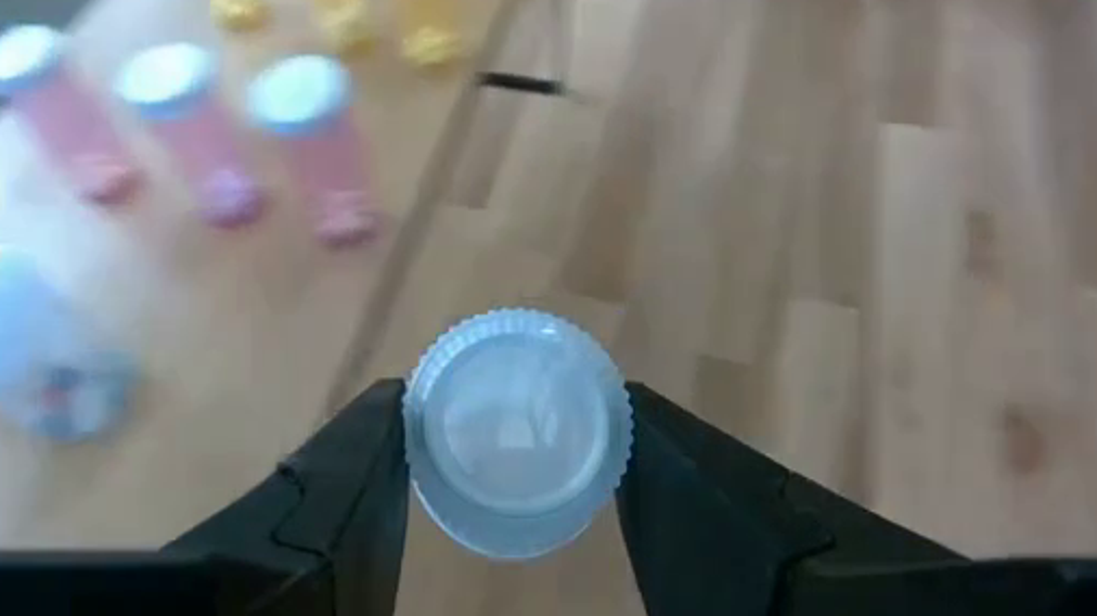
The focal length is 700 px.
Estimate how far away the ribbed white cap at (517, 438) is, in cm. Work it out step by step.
Real size ≈ 3.4 cm
Endpoints: (517, 309), (517, 558)
Apparent size = 558 − 309 = 249 px
Depth = focal length × real size / apparent size = 700 × 3.4 / 249 = 9.6 cm
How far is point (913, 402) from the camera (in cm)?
34.2
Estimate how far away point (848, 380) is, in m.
0.351
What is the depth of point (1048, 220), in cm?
38.9
